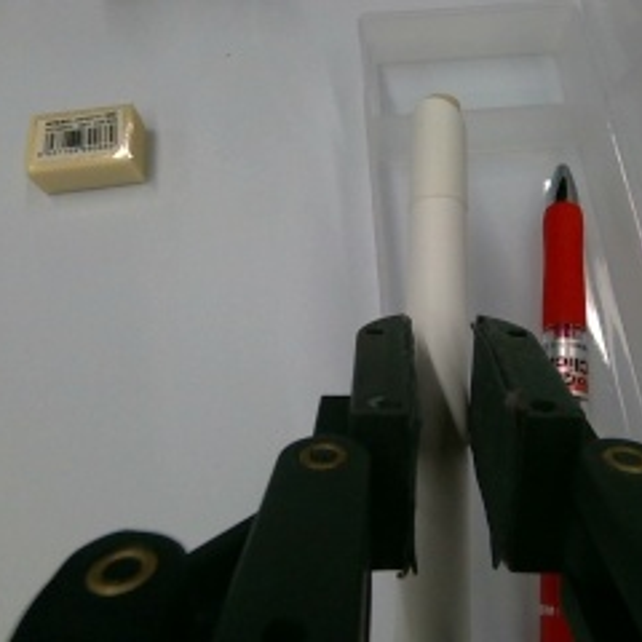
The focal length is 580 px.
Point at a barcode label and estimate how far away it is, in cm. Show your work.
Position in the image: (81, 135)
Edge pixels: (40, 136), (117, 131)
Size in pixels = √((117 - 40)² + (136 - 131)²) = 77 px
True size ≈ 2.4 cm
Distance from the camera = focal length · true size / size in pixels = 580 · 2.4 / 77 = 18.1 cm
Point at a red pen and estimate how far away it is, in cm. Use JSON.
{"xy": [565, 284], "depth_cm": 15.9}
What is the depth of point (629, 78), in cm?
20.1
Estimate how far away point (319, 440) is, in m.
0.07
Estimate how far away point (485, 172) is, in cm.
18.7
